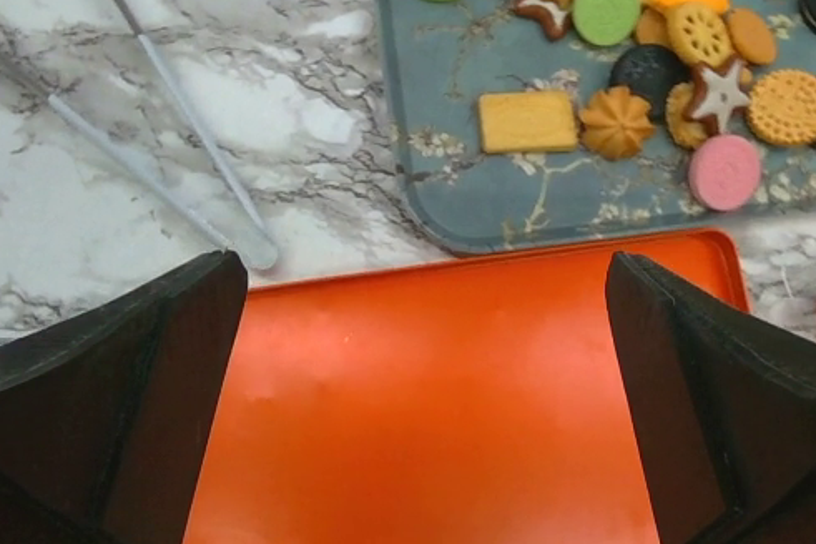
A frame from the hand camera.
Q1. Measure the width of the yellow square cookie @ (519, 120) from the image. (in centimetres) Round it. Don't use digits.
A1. Three centimetres

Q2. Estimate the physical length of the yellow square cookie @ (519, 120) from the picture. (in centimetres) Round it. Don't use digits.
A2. Five centimetres

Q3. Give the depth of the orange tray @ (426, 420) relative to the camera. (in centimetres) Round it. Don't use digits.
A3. Thirty-four centimetres

